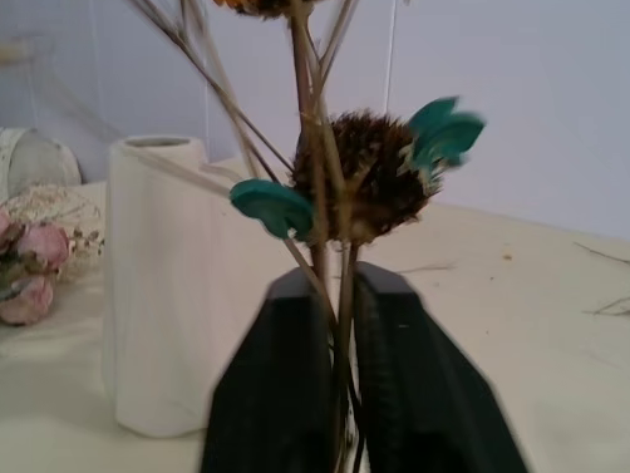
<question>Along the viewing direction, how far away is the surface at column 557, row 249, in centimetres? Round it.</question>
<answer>That's 55 centimetres.</answer>
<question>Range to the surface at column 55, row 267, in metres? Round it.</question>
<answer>Maybe 0.35 metres.</answer>
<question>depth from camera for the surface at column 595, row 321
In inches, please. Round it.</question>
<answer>The camera is 15 inches from the surface at column 595, row 321.</answer>
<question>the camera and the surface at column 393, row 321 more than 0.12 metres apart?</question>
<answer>No.</answer>
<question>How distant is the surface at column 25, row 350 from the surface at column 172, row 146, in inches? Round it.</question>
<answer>Roughly 8 inches.</answer>
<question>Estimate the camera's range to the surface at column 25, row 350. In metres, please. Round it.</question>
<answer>0.32 metres from the camera.</answer>
